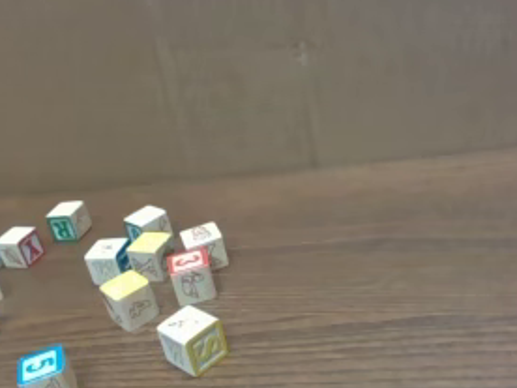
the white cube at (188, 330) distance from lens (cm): 39.0
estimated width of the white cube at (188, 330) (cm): 4.3
